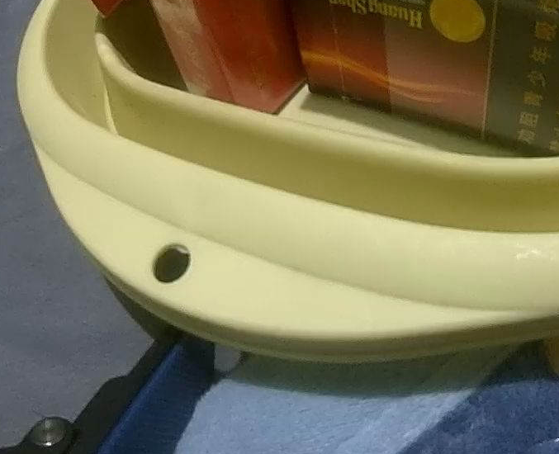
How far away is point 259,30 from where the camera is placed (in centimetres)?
13.3

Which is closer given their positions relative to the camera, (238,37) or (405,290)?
(405,290)

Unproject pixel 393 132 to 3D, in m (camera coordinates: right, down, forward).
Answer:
(0.032, -0.027, 0.141)

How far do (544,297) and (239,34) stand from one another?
9.9 centimetres

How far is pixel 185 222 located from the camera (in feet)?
0.31

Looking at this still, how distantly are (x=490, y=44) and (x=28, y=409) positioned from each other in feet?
0.50

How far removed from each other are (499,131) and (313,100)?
0.189 ft

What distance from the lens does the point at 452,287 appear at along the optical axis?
0.07 metres

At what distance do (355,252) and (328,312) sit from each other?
1.1 cm

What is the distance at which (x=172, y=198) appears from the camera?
0.10 m

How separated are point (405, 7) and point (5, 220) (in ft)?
0.47

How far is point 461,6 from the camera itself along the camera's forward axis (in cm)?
10.3

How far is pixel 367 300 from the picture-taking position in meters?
0.08

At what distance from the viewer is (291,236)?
0.277 ft

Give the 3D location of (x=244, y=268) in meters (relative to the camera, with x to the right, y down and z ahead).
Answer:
(-0.006, 0.007, 0.088)

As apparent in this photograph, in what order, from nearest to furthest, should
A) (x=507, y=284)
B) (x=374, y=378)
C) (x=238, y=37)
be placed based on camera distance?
(x=507, y=284)
(x=374, y=378)
(x=238, y=37)

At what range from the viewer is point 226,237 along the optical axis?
0.297 feet

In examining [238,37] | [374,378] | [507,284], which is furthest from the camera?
[238,37]

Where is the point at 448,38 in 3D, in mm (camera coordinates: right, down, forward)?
(39, -45, 111)

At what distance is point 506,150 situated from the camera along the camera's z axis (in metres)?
0.13

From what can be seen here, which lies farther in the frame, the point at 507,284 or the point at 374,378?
the point at 374,378

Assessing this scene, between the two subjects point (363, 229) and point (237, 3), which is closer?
point (363, 229)

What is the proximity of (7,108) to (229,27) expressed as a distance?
0.13 metres
